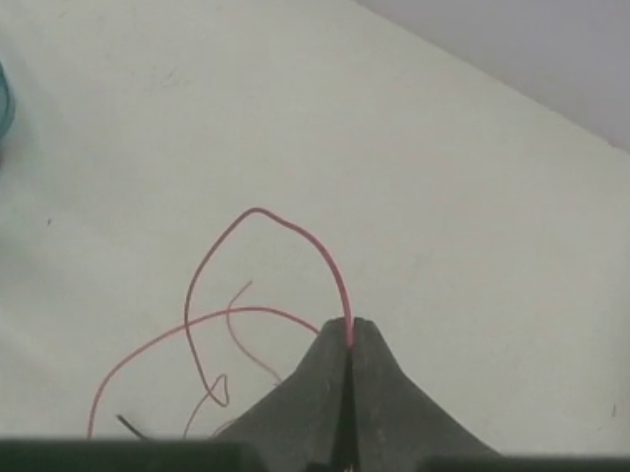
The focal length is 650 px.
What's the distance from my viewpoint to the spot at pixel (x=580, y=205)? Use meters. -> 0.660 m.
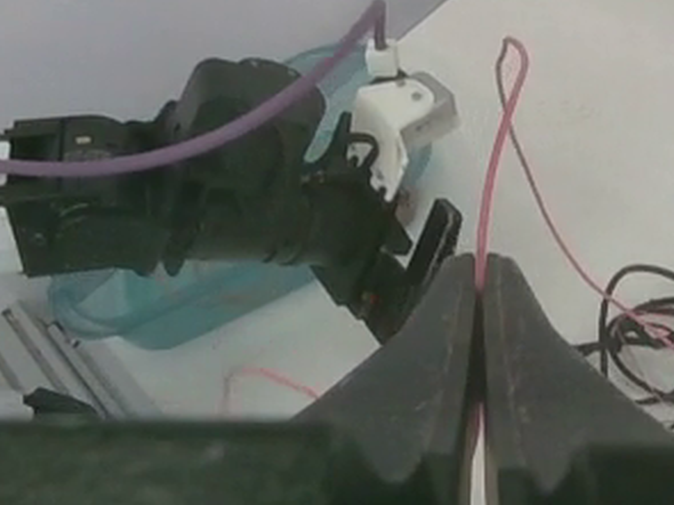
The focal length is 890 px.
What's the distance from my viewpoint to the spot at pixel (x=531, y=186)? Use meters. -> 0.820 m.
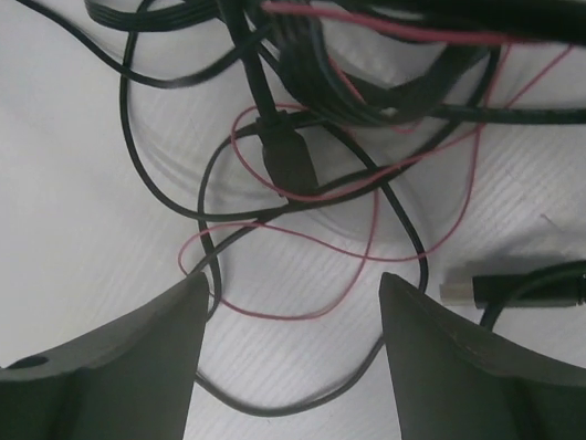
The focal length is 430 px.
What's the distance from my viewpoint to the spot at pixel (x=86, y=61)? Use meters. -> 0.184 m.
